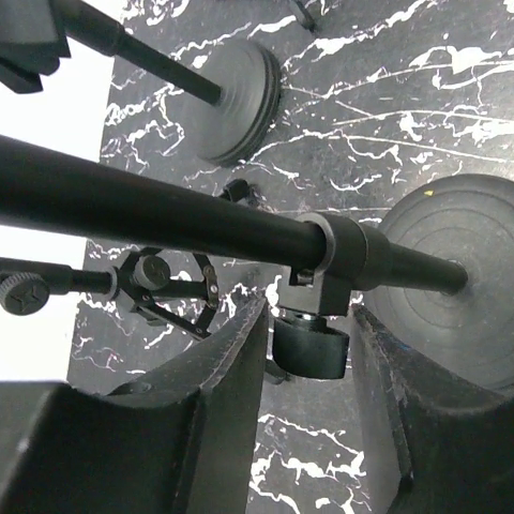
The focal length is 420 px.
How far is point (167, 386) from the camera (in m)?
0.07
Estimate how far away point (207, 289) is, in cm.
32.4
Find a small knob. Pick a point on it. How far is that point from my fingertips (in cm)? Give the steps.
Where the fingertips would meet: at (308, 311), depth ~ 14.9 cm
Small knob: at (23, 293), depth ~ 20.7 cm
Ahead = object depth - fingertip depth = 20.7 - 14.9 = 5.8 cm
Right of the fingertips ~ -14.3 cm
Down from the fingertips ~ -0.1 cm
Distance = sqrt(ahead**2 + right**2 + down**2) = sqrt(5.8**2 + (-14.3)**2 + (-0.1)**2) = 15.4 cm
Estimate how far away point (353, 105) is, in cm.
29.2
